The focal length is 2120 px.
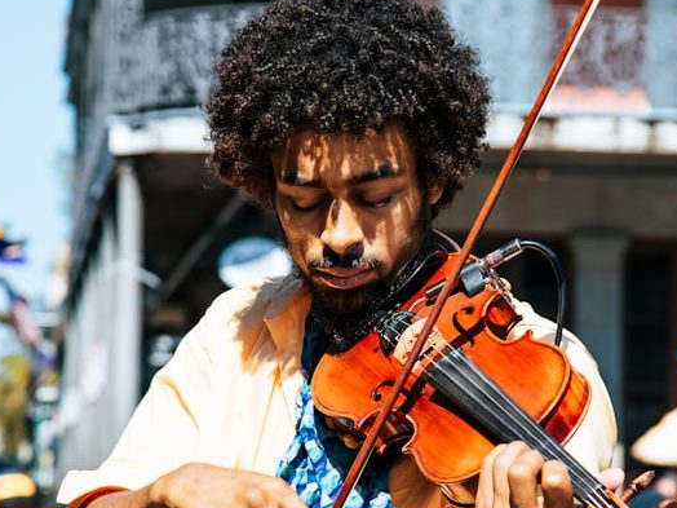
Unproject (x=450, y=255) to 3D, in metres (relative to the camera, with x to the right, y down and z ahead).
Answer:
(0.13, 0.00, 2.45)

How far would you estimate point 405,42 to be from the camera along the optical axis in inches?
101

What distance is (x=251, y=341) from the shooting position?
99.2 inches

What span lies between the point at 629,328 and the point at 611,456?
18.4 meters

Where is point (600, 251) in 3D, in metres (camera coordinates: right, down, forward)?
(2.42, -0.02, 19.52)

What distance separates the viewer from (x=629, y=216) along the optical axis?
19.7 metres

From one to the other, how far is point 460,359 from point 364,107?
338mm

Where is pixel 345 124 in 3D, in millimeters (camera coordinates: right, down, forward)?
(8, -146, 2386)

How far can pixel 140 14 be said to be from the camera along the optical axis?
18.7 m

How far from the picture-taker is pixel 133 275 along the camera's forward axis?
18205 millimetres

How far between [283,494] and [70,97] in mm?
47410

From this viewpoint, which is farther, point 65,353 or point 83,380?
point 65,353

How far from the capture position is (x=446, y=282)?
230cm

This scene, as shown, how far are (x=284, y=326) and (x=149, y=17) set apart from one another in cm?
1658

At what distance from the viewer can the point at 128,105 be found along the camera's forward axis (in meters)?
18.2

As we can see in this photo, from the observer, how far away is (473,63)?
2.68 metres

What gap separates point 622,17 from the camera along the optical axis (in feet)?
59.6

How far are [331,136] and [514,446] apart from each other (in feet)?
1.71

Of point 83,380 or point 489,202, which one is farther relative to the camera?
point 83,380

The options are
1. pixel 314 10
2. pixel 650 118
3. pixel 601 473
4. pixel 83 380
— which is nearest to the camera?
pixel 601 473

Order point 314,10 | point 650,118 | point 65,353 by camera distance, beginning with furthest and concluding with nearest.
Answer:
point 65,353, point 650,118, point 314,10

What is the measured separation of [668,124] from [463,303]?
15.3 m
